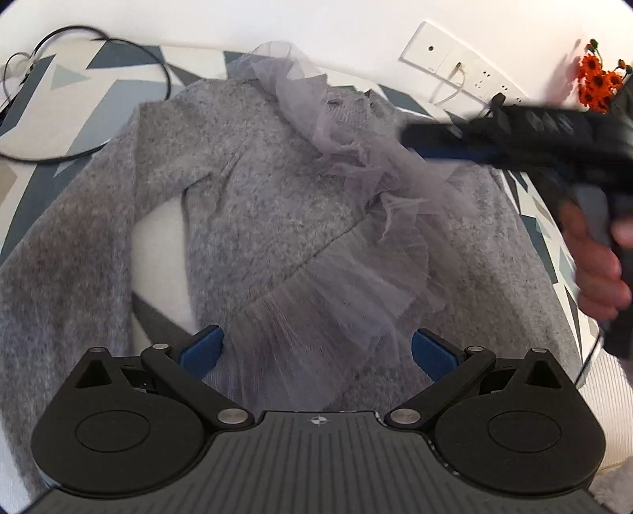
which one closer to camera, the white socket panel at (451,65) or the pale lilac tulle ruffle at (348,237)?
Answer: Looks like the pale lilac tulle ruffle.
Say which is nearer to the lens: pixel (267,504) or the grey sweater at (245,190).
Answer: Pixel (267,504) is nearer.
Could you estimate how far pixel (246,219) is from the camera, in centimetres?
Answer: Roughly 20.1 cm from the viewpoint.
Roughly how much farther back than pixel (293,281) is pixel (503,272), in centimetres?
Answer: Looks like 11.5 cm.
